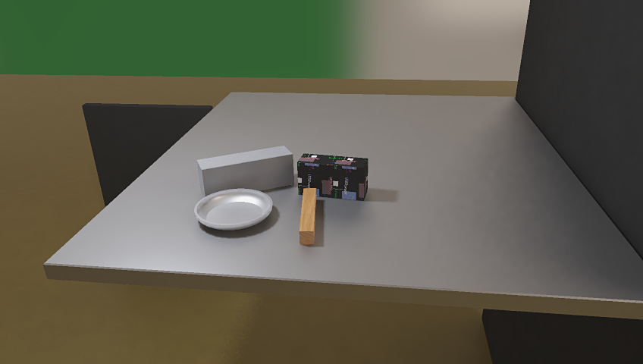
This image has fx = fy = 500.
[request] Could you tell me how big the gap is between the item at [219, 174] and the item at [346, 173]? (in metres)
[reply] approx. 0.02 m
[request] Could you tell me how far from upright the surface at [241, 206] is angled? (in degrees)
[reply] approx. 90°
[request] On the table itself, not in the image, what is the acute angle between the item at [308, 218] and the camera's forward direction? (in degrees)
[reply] approx. 1°
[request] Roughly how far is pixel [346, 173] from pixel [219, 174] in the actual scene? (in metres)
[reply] approx. 0.23 m
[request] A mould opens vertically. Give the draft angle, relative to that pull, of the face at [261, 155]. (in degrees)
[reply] approx. 88°
